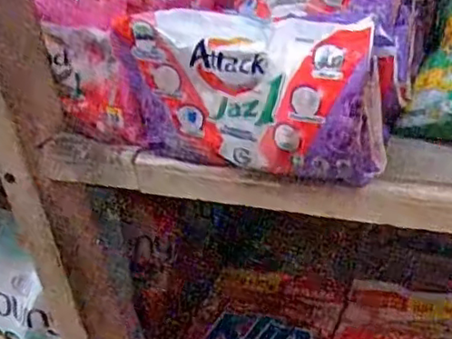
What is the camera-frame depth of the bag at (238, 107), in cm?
34.0
